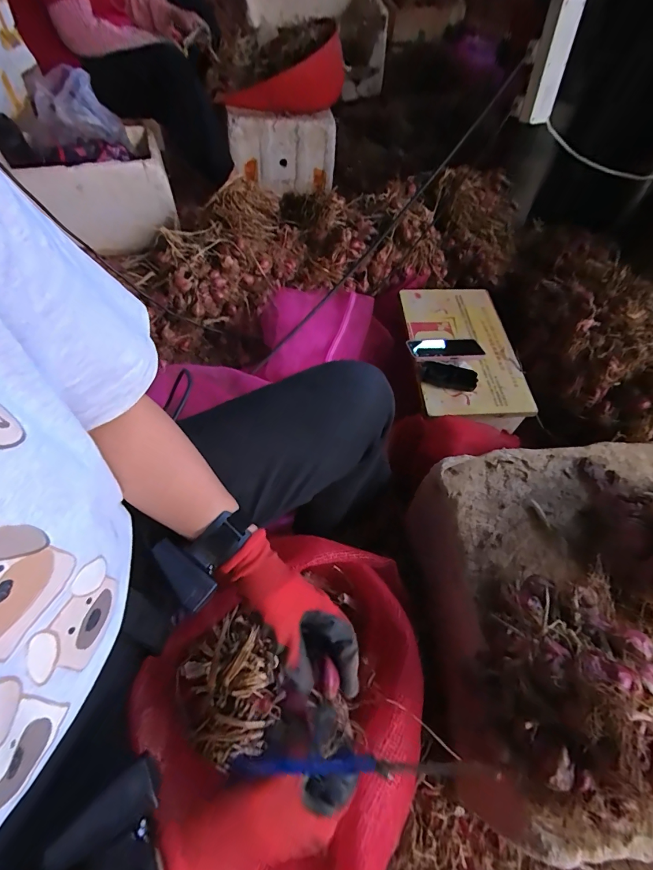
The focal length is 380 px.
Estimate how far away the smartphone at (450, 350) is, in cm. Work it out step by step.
Opposite edges: (408, 349), (481, 346)
Physical size across the line of sight ≈ 16.4 cm
Apparent size = sqrt((481 - 408)^2 + (349 - 346)^2) = 73 px
Depth = focal length * physical size / apparent size = 380 * 16.4 / 73 = 85.4 cm
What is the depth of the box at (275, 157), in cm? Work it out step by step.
Opposite edges: (229, 150), (335, 150)
Physical size across the line of sight ≈ 40.7 cm
Apparent size = 335 - 229 = 106 px
Depth = focal length * physical size / apparent size = 380 * 40.7 / 106 = 145.9 cm
